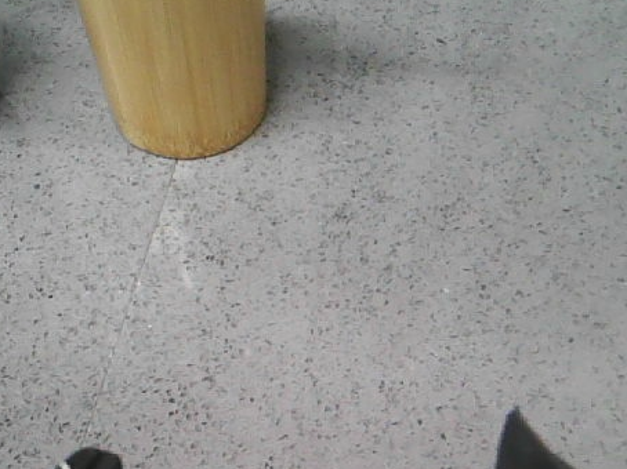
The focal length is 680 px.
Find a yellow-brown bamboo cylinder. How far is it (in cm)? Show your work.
Pixel: (180, 53)
Edge pixels: (101, 74), (264, 74)
Apparent size = 264 - 101 = 163 px
Physical size ≈ 7.4 cm
Distance = focal length * physical size / apparent size = 680 * 7.4 / 163 = 30.9 cm
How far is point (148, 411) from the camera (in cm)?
26.9
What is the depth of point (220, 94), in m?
0.307
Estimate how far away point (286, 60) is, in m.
0.372
